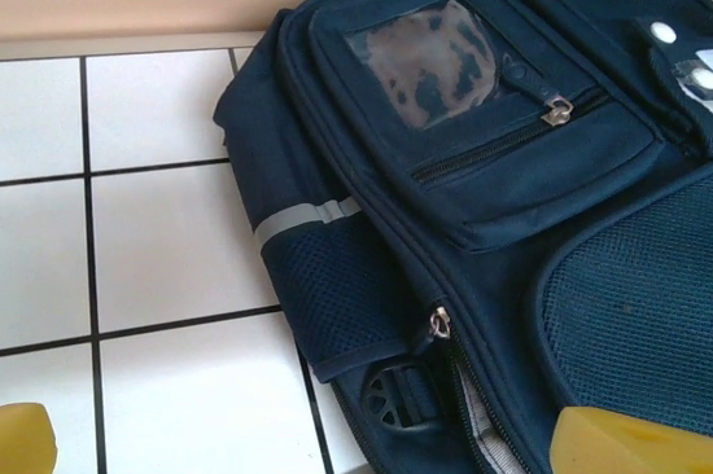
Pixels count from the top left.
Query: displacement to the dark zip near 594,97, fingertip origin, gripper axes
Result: Right 5.9 in, up 0.9 in, forward 7.7 in
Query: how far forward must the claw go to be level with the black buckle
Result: 3.8 in
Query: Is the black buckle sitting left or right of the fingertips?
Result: Right
